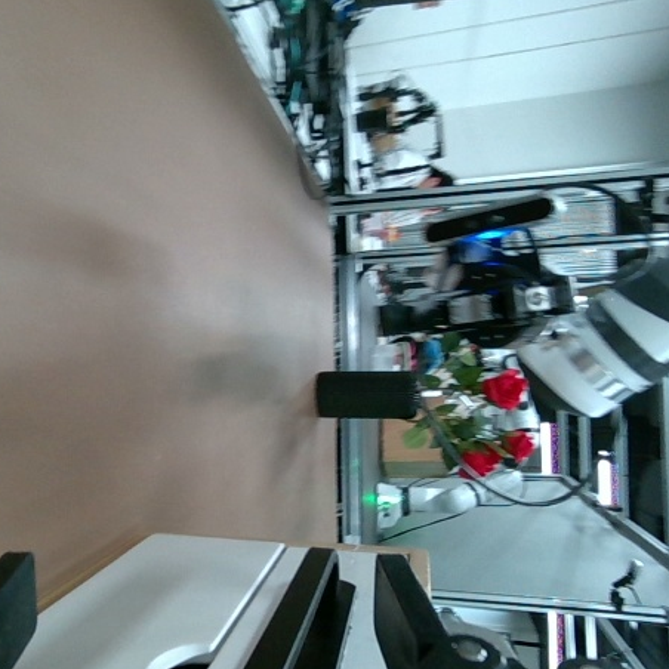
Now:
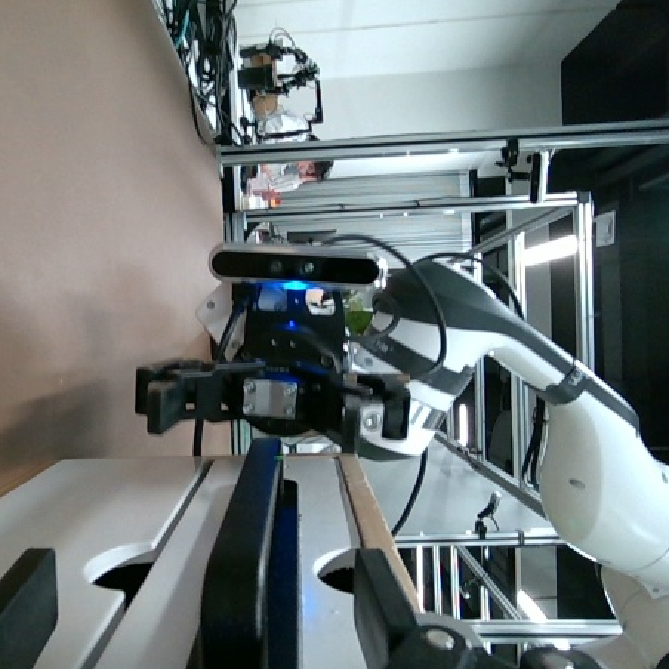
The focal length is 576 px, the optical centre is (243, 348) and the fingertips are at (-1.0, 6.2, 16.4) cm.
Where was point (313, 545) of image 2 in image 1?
[353, 666]
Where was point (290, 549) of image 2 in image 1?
out of view
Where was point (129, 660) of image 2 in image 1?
out of view
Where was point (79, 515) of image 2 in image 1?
[153, 604]
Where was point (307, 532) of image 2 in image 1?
[351, 649]
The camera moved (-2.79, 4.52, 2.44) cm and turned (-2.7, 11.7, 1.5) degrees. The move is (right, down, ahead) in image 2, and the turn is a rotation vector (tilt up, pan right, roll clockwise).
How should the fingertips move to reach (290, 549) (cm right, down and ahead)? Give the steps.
Match in image 1: out of view, so can't triangulate
Depth by eye ~ 19.4 cm
Right of the camera = (x - centre x) * depth / focal length = (290 - 243) * 19.4 / 576 = 1.6 cm
Down from the camera = (y - centre y) * depth / focal length = (549 - 348) * 19.4 / 576 = 6.8 cm
Offset = (right, down, depth) - fingertips = (1.6, 6.8, 19.4) - (-1.0, 6.2, 16.4) = (2.6, 0.6, 3.0) cm
Is that point where the fingertips would close? no
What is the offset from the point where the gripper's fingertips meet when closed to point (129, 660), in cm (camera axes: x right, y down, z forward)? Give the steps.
Match in image 1: out of view, so can't triangulate
Depth by eye ~ 15.6 cm
Right of the camera ~ -3.1 cm
Down from the camera ~ 8.6 cm
Offset = (right, down, depth) - fingertips = (-3.1, 8.6, 15.6) - (-1.0, 6.2, 16.4) = (-2.1, 2.4, -0.8) cm
Is that point where the fingertips would close? no
